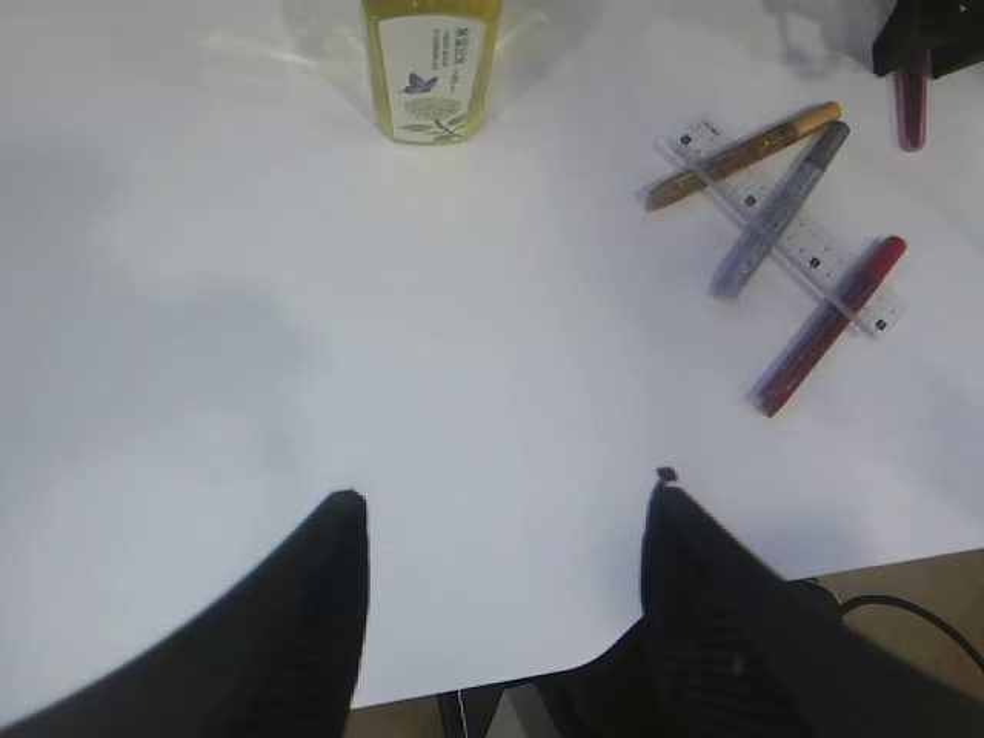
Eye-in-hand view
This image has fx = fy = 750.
Operator: What distance is the ruler from the robot's fingertips in centimeters? Roughly is fine. Format: JSON
Robot: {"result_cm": 38}
Operator: How far ahead along the tool axis is the bottle from the TCP in centimeters? Roughly is fine. Format: JSON
Robot: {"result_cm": 25}
Operator: Robot, how far up or down in your own frame do you need to shift to line up with the bottle in centimeters? Roughly is fine. Format: JSON Count down as positive.
Robot: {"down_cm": -7}
Operator: left/right distance from the fingertips to the bottle
Measure in centimeters. Roughly is fine. Format: JSON Positive means right.
Robot: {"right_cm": -3}
